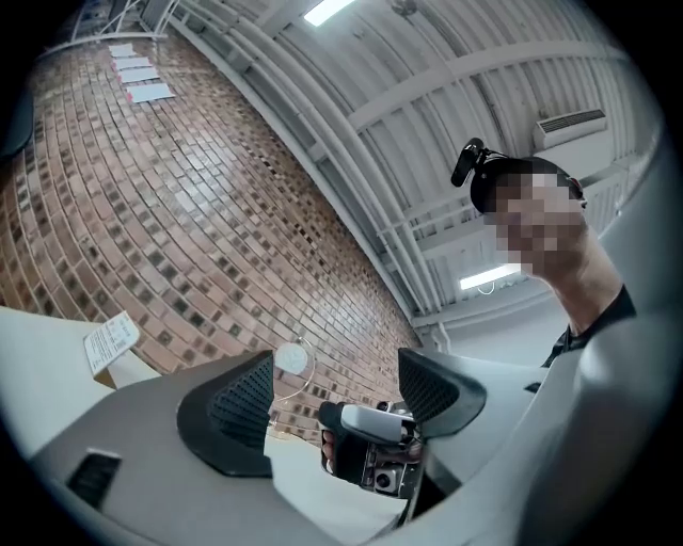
Pixel x=369, y=280 sits 171 centimetres from the camera.
Relative to the camera, pixel x=201, y=335 sits at a depth of 46 centimetres.
The camera is separated from pixel x=406, y=338 by 217 centimetres.
